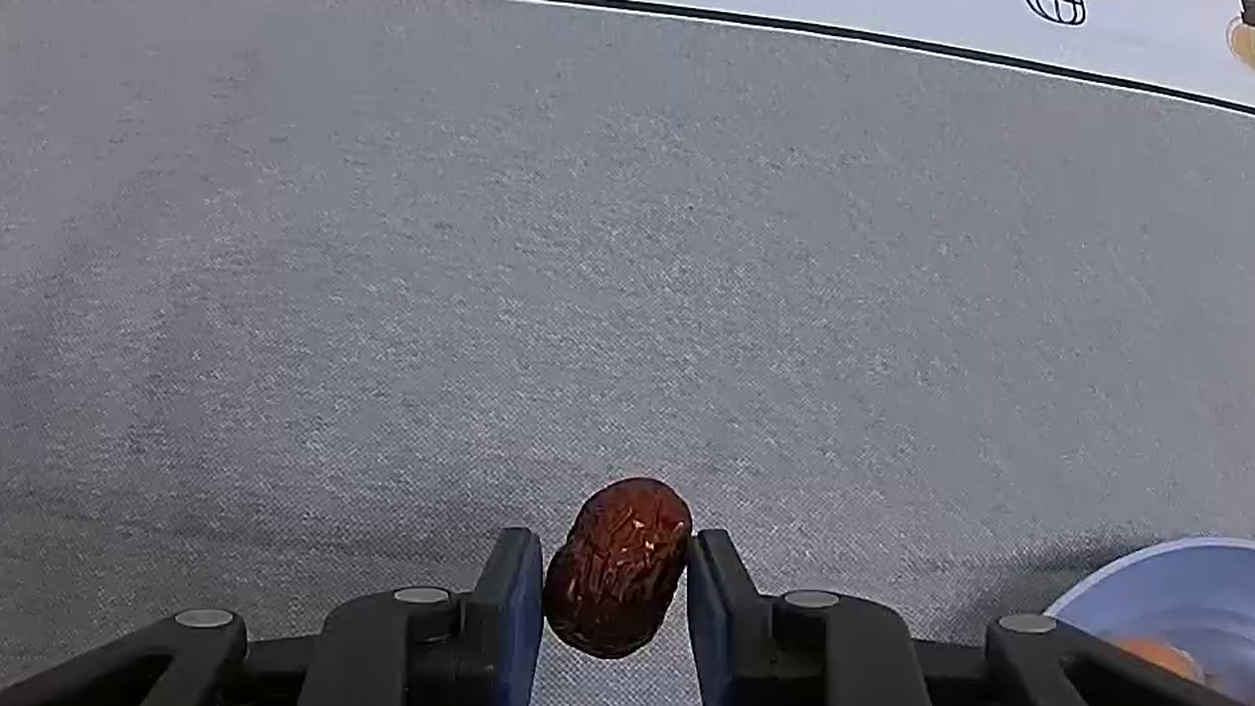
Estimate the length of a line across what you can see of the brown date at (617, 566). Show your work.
Physical span ≈ 2.9 cm
Endpoints: (577, 648), (661, 481)
Span in pixels = sqrt((661 - 577)^2 + (648 - 481)^2) = 187 px
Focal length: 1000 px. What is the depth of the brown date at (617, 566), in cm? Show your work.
Depth = focal length * physical span / span in pixels = 1000 * 2.9 / 187 = 15.5 cm
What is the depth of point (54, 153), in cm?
27.3
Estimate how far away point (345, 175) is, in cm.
28.9
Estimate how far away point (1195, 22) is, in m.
0.404
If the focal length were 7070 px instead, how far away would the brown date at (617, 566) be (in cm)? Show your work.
Depth = focal length * physical span / span in pixels = 7070 * 2.9 / 187 = 109.6 cm
